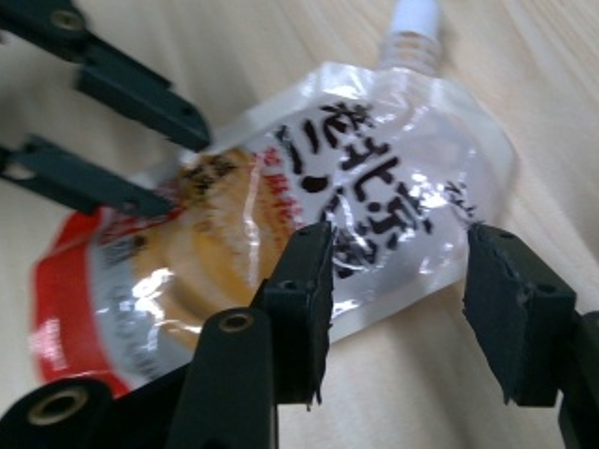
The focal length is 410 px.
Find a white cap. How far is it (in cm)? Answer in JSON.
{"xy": [409, 21], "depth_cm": 13.9}
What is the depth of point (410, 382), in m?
0.125
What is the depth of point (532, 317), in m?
0.069
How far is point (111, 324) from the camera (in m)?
0.126
